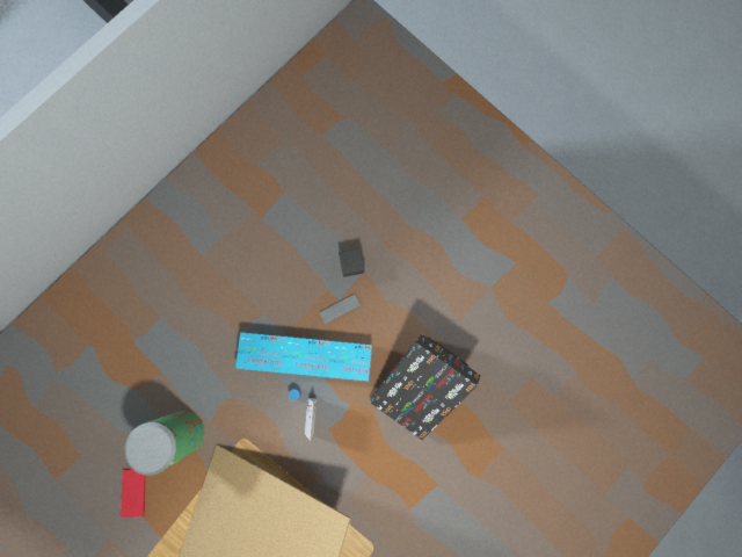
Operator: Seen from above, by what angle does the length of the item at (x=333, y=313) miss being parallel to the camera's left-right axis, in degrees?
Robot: 28°.
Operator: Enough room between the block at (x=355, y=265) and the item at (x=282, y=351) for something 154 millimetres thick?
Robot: No.
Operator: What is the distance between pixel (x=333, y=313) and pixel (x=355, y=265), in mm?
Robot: 87 millimetres.
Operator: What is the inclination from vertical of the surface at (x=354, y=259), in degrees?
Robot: 90°.
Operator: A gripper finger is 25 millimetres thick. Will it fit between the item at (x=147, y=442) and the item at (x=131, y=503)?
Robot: Yes.
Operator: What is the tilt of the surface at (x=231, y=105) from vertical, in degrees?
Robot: 1°.
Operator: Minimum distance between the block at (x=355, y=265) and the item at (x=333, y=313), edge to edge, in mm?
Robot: 30 millimetres.
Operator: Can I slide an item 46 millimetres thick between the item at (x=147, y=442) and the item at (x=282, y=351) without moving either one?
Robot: Yes.
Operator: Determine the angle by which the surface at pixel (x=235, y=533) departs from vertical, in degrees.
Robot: 59°.
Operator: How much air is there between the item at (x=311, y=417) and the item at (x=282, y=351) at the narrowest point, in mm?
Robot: 36 millimetres.
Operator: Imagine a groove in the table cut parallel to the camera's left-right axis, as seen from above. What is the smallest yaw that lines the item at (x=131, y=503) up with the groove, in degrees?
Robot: 88°.
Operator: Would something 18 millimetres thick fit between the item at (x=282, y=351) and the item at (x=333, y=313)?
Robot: Yes.
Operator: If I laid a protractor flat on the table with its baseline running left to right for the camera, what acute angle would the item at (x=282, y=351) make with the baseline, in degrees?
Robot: 5°.
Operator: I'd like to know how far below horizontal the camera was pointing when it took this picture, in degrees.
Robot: 82°.
